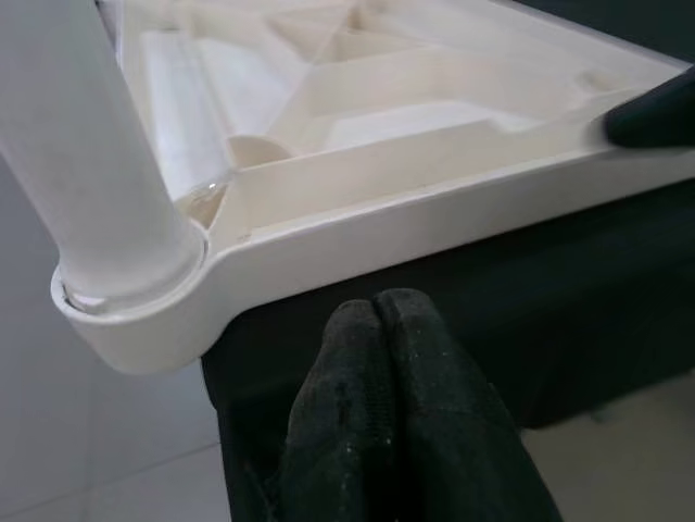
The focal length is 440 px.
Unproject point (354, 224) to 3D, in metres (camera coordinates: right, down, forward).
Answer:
(0.002, -0.016, 0.183)

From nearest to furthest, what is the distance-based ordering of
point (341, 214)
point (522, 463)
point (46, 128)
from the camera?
point (522, 463) < point (46, 128) < point (341, 214)

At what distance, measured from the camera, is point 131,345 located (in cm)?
16.8

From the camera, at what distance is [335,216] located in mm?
181

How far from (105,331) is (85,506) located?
0.80 m

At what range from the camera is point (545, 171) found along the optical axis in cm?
20.3

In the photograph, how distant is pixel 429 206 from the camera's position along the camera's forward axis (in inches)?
7.56

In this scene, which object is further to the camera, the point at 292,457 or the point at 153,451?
the point at 153,451

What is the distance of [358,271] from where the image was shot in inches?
7.46

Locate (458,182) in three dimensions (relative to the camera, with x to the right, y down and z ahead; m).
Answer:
(0.048, -0.036, 0.194)

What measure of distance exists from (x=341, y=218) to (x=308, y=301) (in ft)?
0.13

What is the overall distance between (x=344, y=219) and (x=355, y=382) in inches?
4.79

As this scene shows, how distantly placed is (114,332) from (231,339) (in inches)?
1.70

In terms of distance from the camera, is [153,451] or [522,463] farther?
[153,451]

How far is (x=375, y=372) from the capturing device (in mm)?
67

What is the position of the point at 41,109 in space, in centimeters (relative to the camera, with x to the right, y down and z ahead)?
(-8.4, -4.2, 11.9)

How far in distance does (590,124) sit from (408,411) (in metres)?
0.20

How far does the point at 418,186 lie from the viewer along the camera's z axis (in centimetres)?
20.0

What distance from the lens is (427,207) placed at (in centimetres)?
19.1

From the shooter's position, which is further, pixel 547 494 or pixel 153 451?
pixel 153 451

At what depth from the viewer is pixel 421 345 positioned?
7.0 centimetres

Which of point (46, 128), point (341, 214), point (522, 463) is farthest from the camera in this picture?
point (341, 214)

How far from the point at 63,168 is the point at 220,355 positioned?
0.09m
